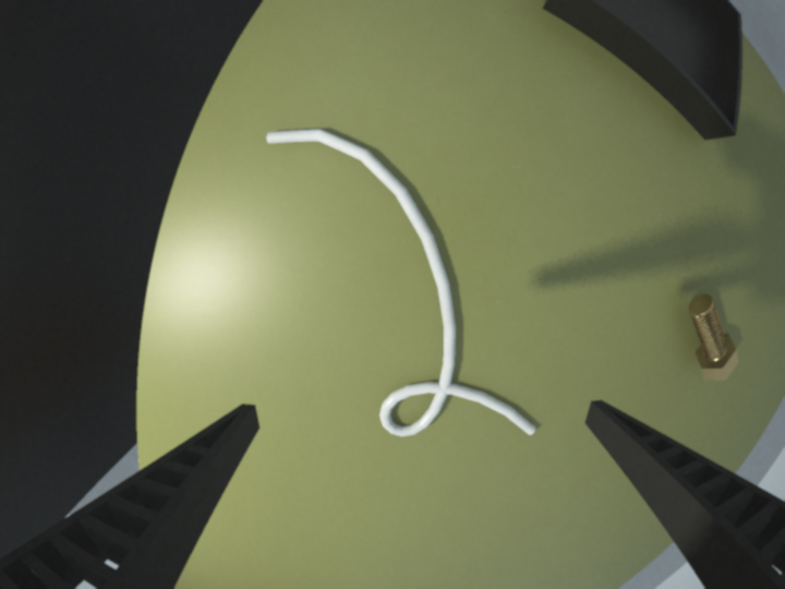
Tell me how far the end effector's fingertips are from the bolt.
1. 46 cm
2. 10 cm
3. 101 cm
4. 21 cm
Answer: 4
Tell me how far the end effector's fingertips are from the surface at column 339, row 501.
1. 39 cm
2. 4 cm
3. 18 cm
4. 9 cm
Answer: 3
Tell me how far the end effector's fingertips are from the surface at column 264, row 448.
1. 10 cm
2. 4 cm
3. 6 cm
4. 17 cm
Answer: 4
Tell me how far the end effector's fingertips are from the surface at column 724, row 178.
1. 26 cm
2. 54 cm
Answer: 1
